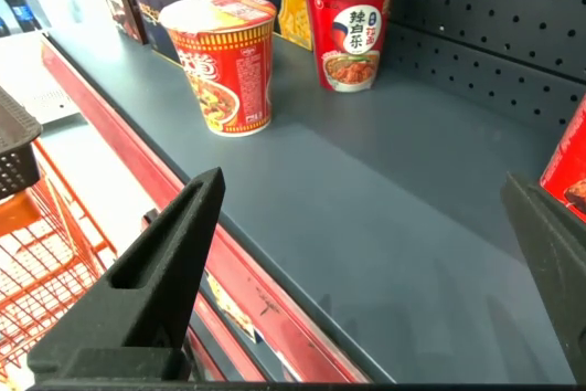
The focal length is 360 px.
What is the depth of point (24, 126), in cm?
46.9
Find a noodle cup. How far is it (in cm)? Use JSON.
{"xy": [220, 25], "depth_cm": 29.6}
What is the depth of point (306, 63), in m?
0.484
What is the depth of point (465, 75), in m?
0.415
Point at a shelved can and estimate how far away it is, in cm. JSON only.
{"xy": [347, 14], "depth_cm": 37.0}
